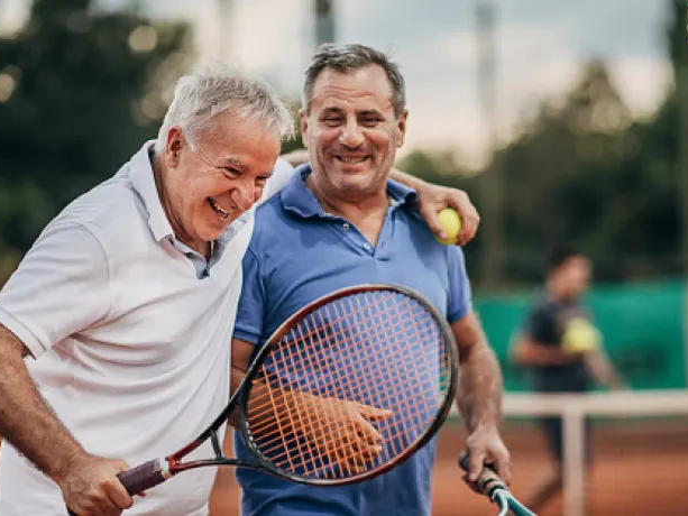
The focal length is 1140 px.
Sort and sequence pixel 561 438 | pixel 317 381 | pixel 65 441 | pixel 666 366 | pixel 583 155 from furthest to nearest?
pixel 583 155 > pixel 666 366 > pixel 561 438 > pixel 317 381 > pixel 65 441

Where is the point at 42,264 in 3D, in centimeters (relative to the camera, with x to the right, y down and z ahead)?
(-63, 1, 239)

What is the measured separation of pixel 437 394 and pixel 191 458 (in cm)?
70

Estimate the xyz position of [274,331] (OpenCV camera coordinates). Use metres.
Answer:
(-0.18, 0.19, 2.89)

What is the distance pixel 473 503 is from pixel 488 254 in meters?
13.4

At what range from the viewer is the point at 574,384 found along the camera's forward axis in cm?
821

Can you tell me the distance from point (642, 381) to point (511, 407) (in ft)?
23.4

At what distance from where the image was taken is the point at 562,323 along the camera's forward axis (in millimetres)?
7882

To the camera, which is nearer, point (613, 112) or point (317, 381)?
point (317, 381)

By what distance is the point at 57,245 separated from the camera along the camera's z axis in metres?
2.40

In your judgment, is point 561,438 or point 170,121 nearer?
point 170,121

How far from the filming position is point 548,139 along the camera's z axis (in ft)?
138

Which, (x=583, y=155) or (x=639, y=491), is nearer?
(x=639, y=491)

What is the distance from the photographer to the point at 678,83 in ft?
99.8

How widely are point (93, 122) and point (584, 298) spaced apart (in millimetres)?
11774

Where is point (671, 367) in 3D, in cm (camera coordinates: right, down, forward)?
(393, 131, 1355)

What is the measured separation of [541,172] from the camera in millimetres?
38423

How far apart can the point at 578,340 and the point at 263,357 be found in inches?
214

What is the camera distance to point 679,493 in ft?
33.9

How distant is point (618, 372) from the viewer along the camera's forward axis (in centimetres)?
1390

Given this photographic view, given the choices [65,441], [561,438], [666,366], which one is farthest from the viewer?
[666,366]

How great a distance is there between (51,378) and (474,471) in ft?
3.64

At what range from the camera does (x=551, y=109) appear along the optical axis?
141ft
